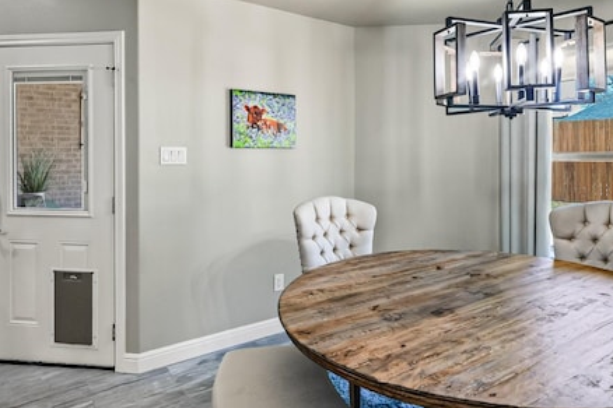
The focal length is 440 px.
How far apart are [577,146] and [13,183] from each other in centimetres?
385

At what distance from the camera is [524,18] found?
1.52 metres

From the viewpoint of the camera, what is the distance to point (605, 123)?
2.82m

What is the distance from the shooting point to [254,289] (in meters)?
3.38

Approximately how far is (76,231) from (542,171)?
317 centimetres

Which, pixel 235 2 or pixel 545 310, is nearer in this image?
pixel 545 310

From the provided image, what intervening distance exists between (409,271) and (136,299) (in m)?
1.79

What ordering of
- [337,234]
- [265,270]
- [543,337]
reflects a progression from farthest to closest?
[265,270]
[337,234]
[543,337]

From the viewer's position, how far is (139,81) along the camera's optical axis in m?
2.81

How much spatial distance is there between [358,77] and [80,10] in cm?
205

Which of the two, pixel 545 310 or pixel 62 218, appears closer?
pixel 545 310

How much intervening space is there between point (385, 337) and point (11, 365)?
280 cm

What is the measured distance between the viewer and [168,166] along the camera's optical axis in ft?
9.73

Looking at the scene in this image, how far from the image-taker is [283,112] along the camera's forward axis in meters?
3.37

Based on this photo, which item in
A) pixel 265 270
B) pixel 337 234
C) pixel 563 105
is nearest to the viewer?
pixel 563 105

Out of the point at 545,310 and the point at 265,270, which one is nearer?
the point at 545,310

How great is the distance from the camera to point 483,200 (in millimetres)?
3402

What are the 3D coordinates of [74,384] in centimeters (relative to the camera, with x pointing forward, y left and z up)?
(280, 131, -103)

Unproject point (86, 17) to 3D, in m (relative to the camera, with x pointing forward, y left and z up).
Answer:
(2.84, 1.36, 1.18)

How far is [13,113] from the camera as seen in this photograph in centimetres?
300

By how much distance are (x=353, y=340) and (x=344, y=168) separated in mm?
2573

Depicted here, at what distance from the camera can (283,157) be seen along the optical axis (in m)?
3.43

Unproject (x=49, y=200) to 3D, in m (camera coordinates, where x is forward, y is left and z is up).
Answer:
(3.02, 1.62, 0.04)
